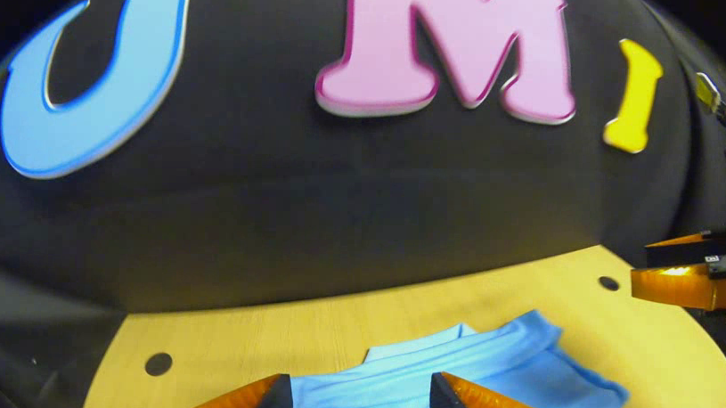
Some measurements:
Question: How far apart are the table at pixel (344, 327) and the black cloth wall at pixel (327, 193) in real space, point to point? Measure in millimetres. A rough figure will do. Digits only.
Answer: 230

Question: Estimate depth: the black cloth wall at pixel (327, 193). Measure in millimetres. A rough figure will do. Digits only.
Answer: 298

Question: Looking from the camera, how much further away is the spot at pixel (380, 266) than the spot at pixel (256, 216)? Measure in millimetres. A rough figure will do. Digits only.
Answer: 104

Question: What's the camera's distance to the table at pixel (344, 327)? Measure in millimetres. A rough figure will do. Digits only.
Answer: 382

Question: For my depth test, please say which of the spot at pixel (370, 118) and the spot at pixel (403, 268) is the farther object.
Answer: spot at pixel (403, 268)

Question: Looking at this photo, what's the depth of the spot at pixel (330, 395)? Measure in millimetres. A rough figure will do. Digits only.
Answer: 257

